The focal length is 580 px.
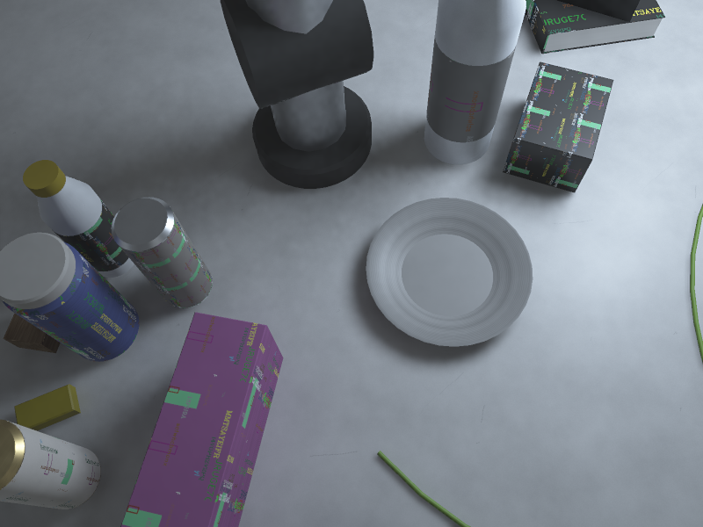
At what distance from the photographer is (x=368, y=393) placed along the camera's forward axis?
54.8 centimetres

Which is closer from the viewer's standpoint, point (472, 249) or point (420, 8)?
point (472, 249)

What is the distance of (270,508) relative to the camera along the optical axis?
0.508 metres

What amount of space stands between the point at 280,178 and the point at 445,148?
0.607ft

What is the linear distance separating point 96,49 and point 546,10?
1.902 feet

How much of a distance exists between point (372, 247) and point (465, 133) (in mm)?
156

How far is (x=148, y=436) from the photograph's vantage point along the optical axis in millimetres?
540

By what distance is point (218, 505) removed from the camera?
0.431m

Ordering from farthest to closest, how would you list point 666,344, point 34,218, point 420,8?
1. point 420,8
2. point 34,218
3. point 666,344

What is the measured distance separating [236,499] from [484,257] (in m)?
0.330

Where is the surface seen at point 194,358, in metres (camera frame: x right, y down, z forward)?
(-0.128, 0.078, 0.474)

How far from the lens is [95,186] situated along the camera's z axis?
26.31 inches

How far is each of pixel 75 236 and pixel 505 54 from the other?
426 mm

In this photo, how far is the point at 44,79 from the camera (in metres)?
0.746

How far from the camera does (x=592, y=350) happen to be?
0.557 m

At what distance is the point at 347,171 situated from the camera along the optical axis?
642mm

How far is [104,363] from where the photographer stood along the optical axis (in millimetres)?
573

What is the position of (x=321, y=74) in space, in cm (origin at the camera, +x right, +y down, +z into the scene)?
(-2.7, -17.0, 52.2)

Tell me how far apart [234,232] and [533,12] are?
0.466 meters

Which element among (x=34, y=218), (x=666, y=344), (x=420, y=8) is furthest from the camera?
(x=420, y=8)

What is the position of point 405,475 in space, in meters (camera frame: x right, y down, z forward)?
(0.048, 0.187, 0.512)

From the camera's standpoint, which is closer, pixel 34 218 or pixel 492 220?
pixel 492 220
